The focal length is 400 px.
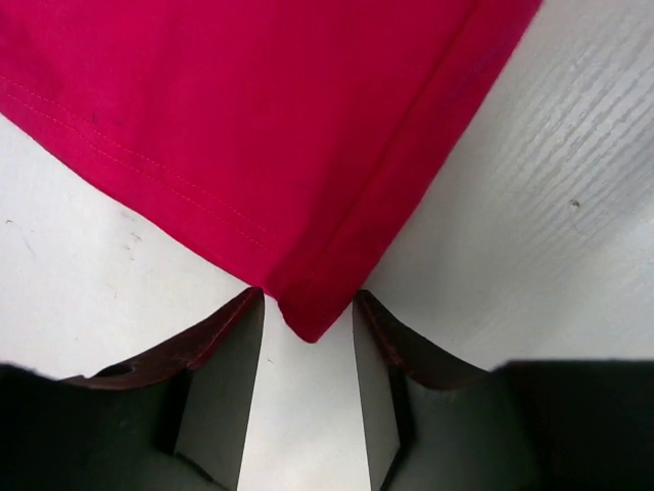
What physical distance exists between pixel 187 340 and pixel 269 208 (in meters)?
0.062

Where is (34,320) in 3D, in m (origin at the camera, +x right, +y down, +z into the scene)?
(-0.174, 0.041, 0.238)

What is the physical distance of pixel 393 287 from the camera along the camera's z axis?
143mm

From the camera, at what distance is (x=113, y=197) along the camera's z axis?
0.542ft

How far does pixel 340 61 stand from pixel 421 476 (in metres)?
0.103

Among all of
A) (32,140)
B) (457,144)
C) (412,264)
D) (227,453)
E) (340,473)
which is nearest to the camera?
(227,453)

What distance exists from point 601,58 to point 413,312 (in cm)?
9.1

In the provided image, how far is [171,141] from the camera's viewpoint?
145mm

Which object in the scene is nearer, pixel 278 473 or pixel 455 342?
pixel 455 342

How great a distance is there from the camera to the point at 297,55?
11.6cm

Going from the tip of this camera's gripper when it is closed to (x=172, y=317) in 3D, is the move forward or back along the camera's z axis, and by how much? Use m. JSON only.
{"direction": "forward", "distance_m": 0.043}

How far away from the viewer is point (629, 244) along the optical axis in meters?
0.111

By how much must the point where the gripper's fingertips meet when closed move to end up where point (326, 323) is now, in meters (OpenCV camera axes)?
(0.007, 0.011, 0.004)

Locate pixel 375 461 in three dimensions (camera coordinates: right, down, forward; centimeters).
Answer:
(1.3, 5.0, 9.5)

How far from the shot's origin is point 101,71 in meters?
0.142

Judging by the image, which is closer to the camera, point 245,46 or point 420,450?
point 420,450

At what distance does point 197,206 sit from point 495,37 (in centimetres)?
11.2

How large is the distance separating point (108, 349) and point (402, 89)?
0.207 m

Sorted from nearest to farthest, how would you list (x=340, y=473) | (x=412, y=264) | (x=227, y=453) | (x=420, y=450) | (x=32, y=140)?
(x=420, y=450)
(x=227, y=453)
(x=412, y=264)
(x=32, y=140)
(x=340, y=473)

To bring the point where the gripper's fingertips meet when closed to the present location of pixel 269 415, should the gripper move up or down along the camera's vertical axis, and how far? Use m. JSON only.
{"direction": "down", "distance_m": 0.065}

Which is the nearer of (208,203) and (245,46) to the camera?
(245,46)

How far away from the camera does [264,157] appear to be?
135 millimetres

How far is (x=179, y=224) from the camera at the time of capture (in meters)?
0.160

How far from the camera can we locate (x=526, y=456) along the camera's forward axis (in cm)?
3.5

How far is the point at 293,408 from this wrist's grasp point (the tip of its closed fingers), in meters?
0.072

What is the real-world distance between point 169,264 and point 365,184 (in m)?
0.100

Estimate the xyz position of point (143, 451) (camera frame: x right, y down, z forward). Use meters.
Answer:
(-0.026, 0.029, 0.056)
